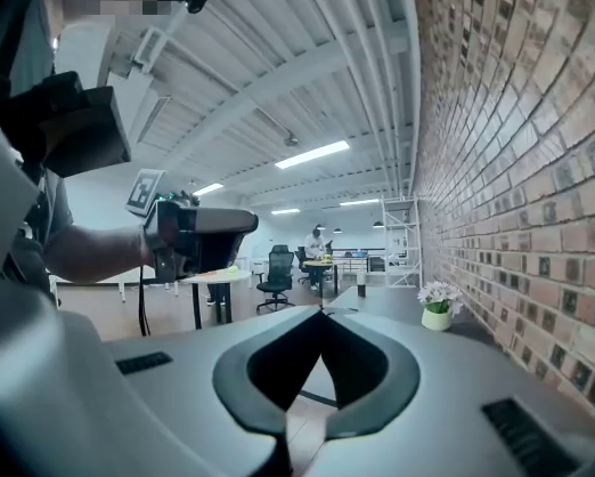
**Distance from point (349, 215) to point (404, 106), in meters?**
3.36

**How far off is point (181, 152) from whoever took this picture, in meters?**
2.63

**Which is further off, point (358, 83) or point (404, 106)?**
point (404, 106)

